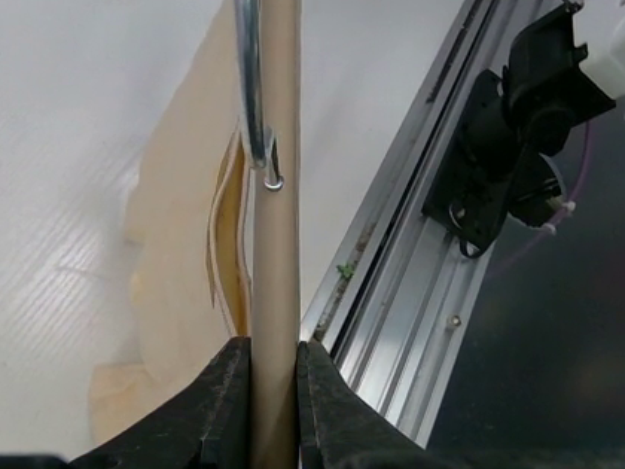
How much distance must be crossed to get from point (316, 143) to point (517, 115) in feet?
0.540

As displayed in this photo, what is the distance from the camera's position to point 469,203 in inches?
21.18

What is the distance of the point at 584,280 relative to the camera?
576mm

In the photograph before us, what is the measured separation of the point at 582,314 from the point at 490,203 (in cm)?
14.2

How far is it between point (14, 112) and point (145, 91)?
0.314 feet

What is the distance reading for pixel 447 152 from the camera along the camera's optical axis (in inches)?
21.73

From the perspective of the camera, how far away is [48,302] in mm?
365

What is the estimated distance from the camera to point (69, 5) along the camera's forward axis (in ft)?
1.494

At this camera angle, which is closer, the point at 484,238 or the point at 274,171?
the point at 274,171

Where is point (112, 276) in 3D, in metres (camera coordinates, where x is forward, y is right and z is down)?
(0.389, -0.135, 0.028)

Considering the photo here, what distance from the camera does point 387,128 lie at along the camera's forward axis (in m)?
0.546

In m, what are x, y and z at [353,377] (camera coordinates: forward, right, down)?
(0.435, 0.031, 0.108)

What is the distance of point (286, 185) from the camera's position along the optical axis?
13.7 cm

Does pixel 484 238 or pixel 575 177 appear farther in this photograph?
pixel 575 177

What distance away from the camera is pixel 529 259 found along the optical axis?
1.827 ft

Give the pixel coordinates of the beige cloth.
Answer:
[176, 216]

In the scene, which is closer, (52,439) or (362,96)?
(52,439)

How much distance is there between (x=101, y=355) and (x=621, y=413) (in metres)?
0.462
